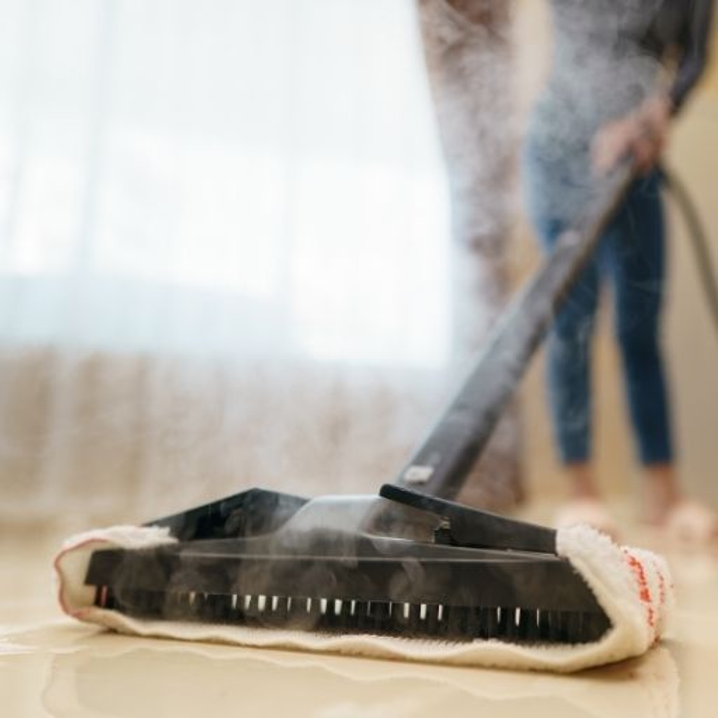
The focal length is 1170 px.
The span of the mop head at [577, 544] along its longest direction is 0.31 m.
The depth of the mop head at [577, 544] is 0.59 m.
